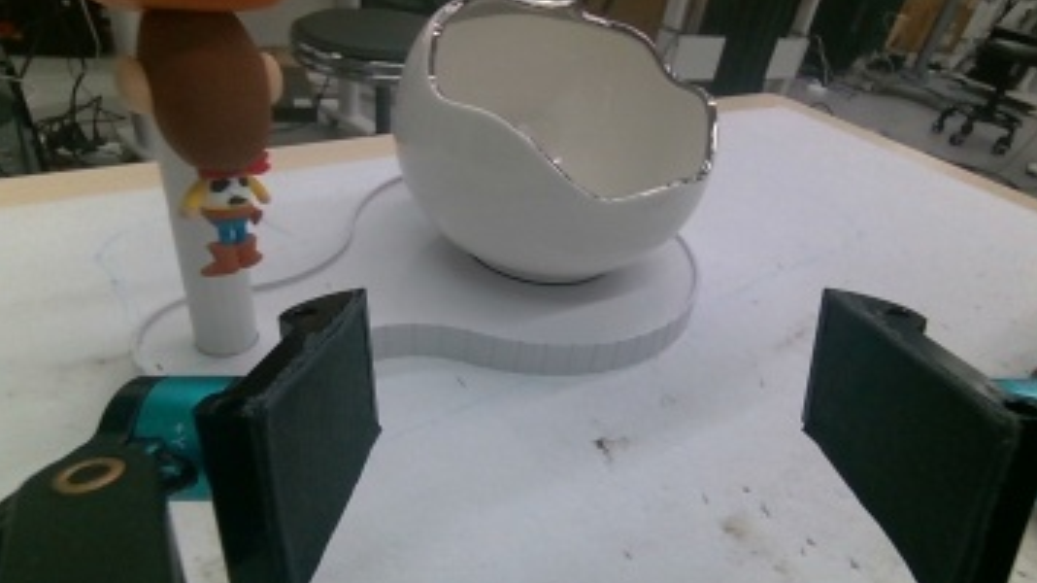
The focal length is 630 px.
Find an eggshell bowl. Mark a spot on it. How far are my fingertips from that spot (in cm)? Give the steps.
Where the fingertips would meet: pixel (590, 365), depth ≈ 11.4 cm
Eggshell bowl: pixel (528, 170), depth ≈ 22.3 cm
Ahead = object depth - fingertip depth = 22.3 - 11.4 = 10.9 cm
Right of the fingertips ≈ -1.2 cm
Down from the fingertips ≈ -6.2 cm
Straight-line distance = √(ahead² + right² + down²) = √(10.9² + (-1.2)² + (-6.2)²) = 12.6 cm
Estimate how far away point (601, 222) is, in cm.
23.8
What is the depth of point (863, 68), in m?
4.060
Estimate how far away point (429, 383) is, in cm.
23.9
